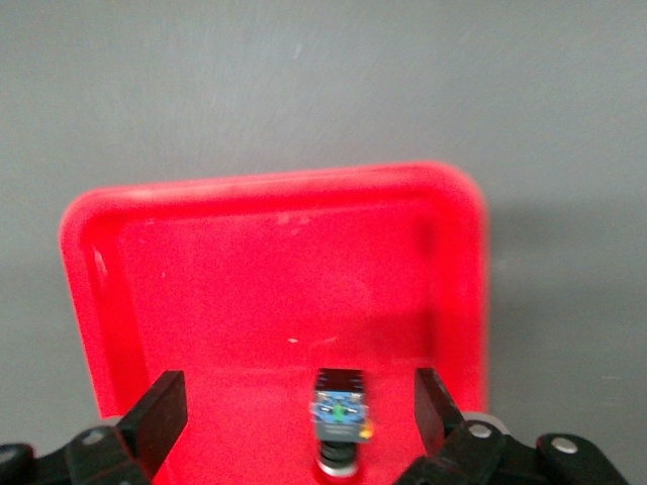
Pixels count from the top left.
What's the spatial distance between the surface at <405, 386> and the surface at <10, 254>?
298 mm
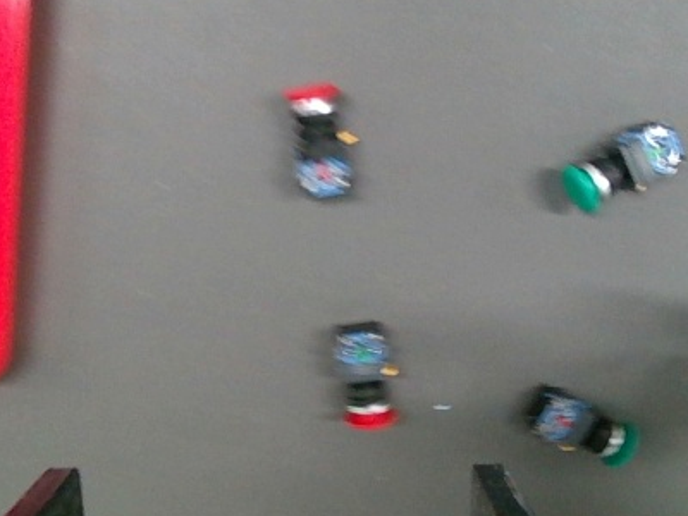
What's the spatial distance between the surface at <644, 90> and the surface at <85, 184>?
418 mm
